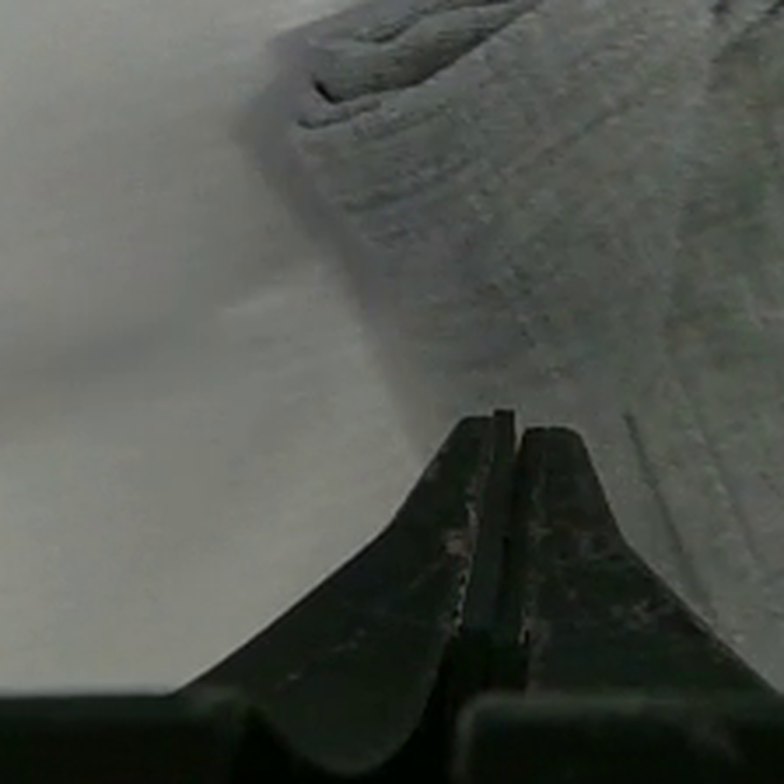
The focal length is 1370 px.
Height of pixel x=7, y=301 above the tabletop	0mm
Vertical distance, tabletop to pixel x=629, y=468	16mm
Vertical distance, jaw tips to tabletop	44mm
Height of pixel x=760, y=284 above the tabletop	19mm
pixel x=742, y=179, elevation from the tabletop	19mm
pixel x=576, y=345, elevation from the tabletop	19mm
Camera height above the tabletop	165mm
